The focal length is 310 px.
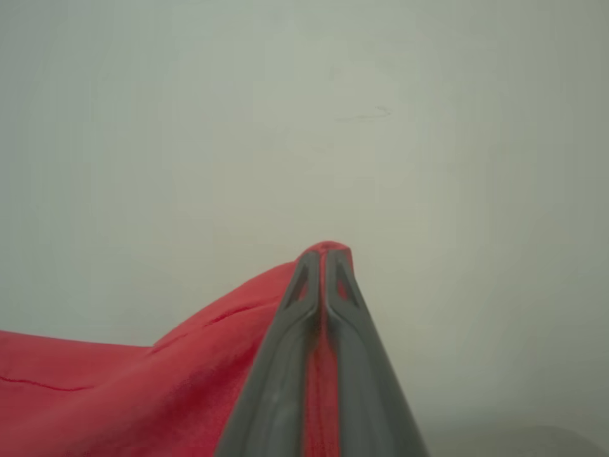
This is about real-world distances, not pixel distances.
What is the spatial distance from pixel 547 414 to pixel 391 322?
0.304 meters

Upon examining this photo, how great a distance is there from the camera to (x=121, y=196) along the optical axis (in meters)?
0.594

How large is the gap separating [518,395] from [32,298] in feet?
3.143

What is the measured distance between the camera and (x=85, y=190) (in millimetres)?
609

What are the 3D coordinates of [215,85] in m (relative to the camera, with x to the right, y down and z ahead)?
(-0.130, -0.211, 0.493)

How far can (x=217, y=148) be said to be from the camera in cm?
51.4

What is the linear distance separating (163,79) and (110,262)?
0.365 metres

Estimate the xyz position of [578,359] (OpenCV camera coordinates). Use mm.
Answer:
(414, 197, 410)

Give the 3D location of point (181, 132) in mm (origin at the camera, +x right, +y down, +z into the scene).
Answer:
(-192, -151, 526)

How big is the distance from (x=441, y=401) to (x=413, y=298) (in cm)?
20.4

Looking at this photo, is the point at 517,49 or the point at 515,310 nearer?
the point at 517,49

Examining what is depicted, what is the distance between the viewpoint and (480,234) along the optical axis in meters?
0.405

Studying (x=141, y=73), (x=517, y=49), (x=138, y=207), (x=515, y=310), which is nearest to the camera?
(x=517, y=49)

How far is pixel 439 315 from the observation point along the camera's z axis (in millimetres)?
464

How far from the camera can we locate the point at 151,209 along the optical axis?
589 millimetres

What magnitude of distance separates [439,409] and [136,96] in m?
0.729

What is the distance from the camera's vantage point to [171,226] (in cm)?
60.0

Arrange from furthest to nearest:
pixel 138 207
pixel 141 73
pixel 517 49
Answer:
pixel 138 207 > pixel 141 73 > pixel 517 49

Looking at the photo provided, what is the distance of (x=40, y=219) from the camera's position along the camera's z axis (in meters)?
0.649

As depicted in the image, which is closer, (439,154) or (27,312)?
(439,154)

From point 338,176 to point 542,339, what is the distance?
0.388 m

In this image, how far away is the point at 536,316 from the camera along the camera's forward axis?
16.10 inches

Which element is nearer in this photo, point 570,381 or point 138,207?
point 570,381
